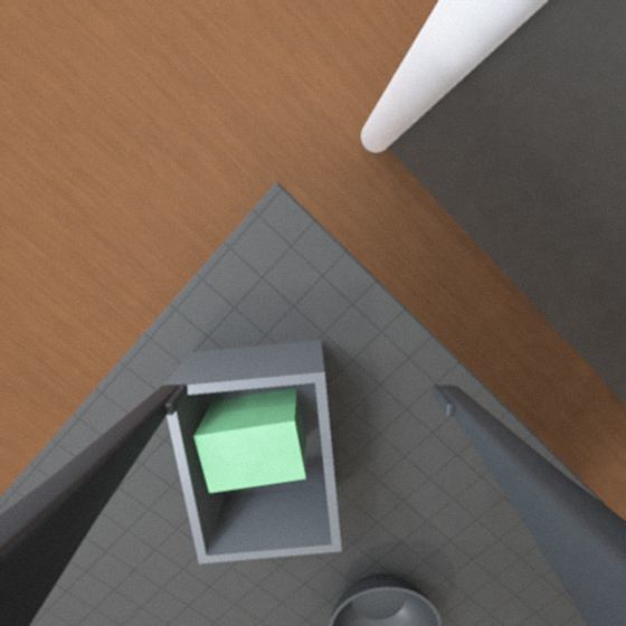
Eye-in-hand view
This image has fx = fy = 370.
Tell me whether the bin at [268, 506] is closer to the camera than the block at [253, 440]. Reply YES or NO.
NO
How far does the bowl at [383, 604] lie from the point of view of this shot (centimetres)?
approx. 34 centimetres
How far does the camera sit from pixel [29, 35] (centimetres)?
approx. 99 centimetres
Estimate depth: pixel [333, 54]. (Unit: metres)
approx. 1.01 metres
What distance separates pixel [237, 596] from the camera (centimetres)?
approx. 34 centimetres
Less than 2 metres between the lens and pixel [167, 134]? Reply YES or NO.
YES
